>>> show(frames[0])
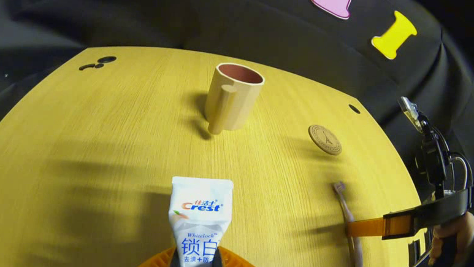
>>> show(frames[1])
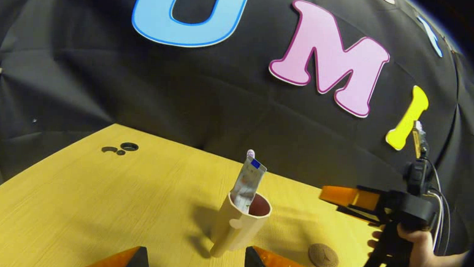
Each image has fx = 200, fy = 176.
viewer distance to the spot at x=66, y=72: 42.1 centimeters
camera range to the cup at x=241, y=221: 22.3 centimeters
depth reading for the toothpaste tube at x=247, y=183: 27.6 centimeters
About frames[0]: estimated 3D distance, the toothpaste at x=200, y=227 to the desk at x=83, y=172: 18.6 centimeters
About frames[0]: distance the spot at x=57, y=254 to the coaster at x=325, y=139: 50.9 centimeters
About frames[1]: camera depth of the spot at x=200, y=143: 59.3 centimeters
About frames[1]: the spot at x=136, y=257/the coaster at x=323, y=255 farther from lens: the coaster at x=323, y=255
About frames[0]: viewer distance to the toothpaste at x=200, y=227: 11.3 centimeters
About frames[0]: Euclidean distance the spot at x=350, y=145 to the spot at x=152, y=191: 45.4 centimeters
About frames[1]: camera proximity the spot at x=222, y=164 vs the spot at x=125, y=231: the spot at x=125, y=231
